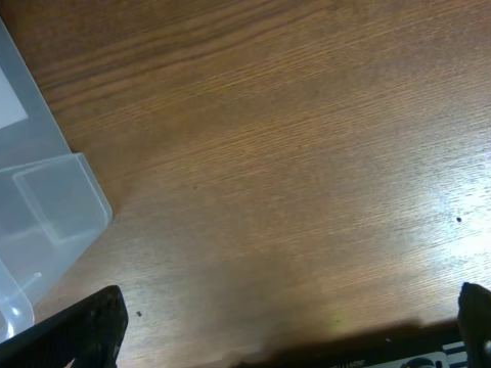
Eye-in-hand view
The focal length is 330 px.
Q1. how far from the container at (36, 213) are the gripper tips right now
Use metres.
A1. About 0.316 m straight-line.

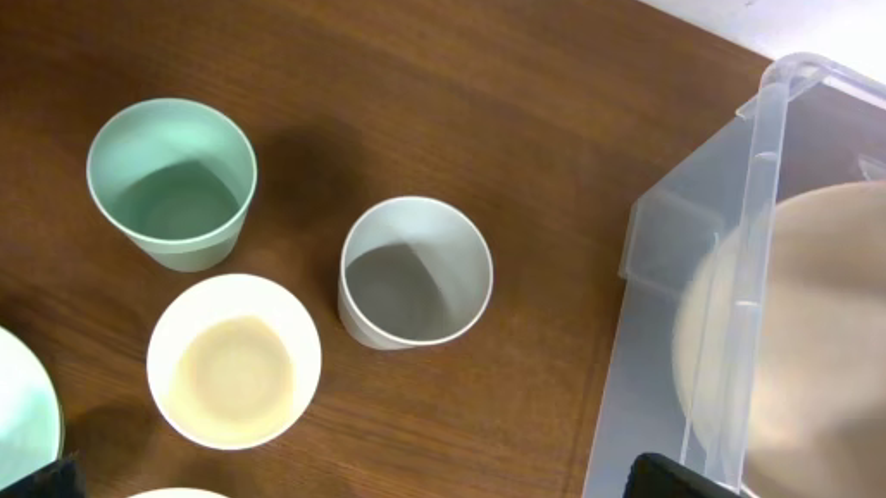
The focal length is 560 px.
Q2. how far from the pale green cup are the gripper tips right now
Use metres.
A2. About 0.275 m straight-line.

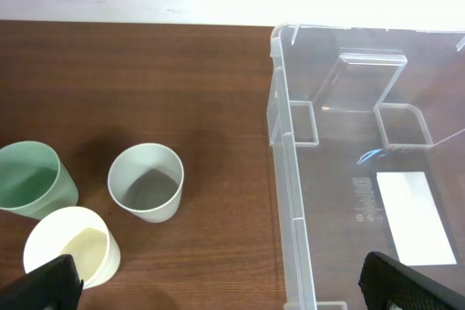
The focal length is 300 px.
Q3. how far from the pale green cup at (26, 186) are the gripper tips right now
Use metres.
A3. About 0.351 m straight-line.

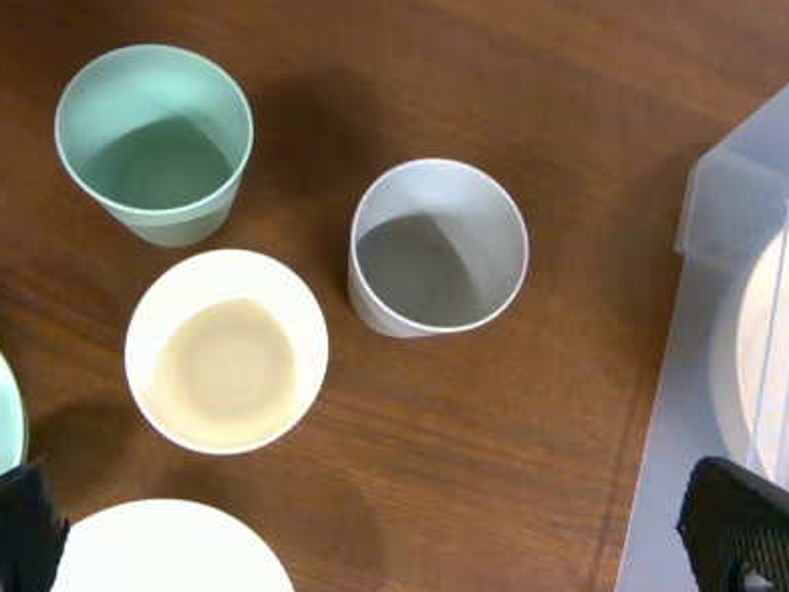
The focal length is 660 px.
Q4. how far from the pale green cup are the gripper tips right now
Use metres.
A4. About 0.265 m straight-line.

